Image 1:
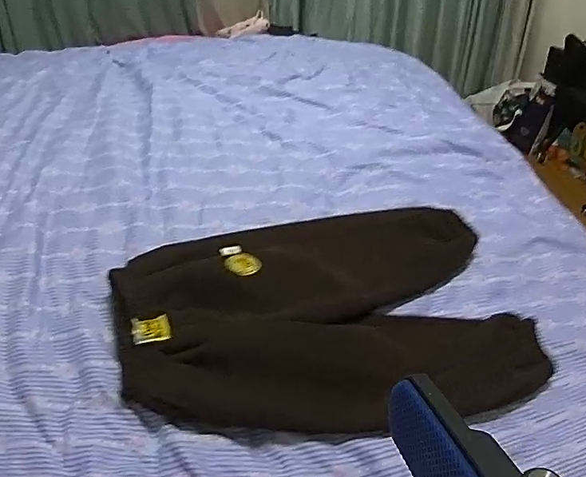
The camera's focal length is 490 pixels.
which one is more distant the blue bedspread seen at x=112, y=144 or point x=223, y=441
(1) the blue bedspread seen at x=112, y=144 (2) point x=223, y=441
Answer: (1) the blue bedspread seen at x=112, y=144
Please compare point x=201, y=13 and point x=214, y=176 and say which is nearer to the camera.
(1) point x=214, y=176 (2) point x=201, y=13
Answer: (1) point x=214, y=176
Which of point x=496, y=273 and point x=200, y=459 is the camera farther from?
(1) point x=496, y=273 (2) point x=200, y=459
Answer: (1) point x=496, y=273
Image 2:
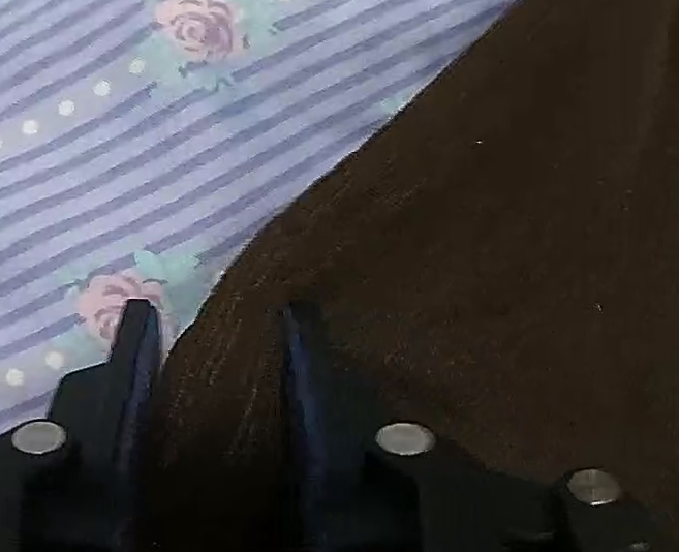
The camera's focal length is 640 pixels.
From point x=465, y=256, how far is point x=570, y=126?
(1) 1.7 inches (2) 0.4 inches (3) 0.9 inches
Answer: (1) 1.7 inches
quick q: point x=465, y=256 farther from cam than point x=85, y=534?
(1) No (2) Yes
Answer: (2) Yes
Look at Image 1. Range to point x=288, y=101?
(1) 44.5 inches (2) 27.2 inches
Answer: (1) 44.5 inches
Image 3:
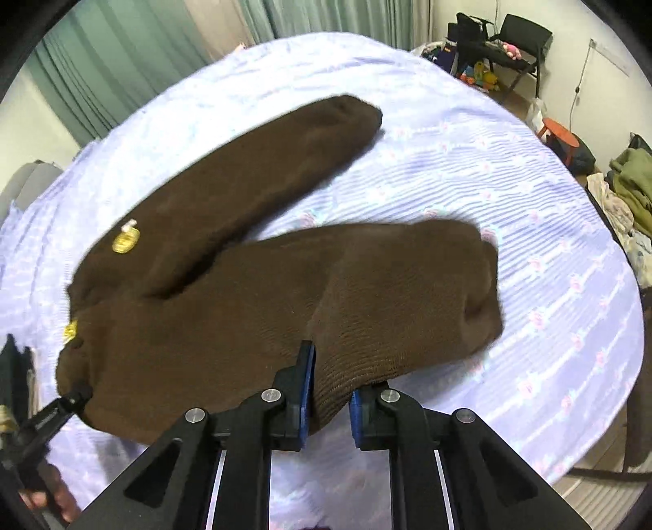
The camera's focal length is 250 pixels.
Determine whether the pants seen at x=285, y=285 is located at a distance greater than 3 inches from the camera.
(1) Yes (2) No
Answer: (1) Yes
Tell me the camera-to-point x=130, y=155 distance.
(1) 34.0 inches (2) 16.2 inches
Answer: (2) 16.2 inches
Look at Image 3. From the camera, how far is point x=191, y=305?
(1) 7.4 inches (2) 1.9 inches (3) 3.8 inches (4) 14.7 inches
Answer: (1) 7.4 inches
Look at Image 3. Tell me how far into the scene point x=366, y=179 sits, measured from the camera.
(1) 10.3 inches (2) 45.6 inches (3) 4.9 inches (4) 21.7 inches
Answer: (1) 10.3 inches
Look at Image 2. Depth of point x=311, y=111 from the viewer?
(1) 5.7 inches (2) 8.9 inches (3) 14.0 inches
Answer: (1) 5.7 inches
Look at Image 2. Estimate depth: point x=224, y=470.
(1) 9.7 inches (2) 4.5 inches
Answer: (2) 4.5 inches
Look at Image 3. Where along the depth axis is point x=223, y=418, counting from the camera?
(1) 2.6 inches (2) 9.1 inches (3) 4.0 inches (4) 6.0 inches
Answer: (1) 2.6 inches
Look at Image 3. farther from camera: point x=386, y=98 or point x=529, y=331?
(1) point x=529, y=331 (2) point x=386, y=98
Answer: (2) point x=386, y=98
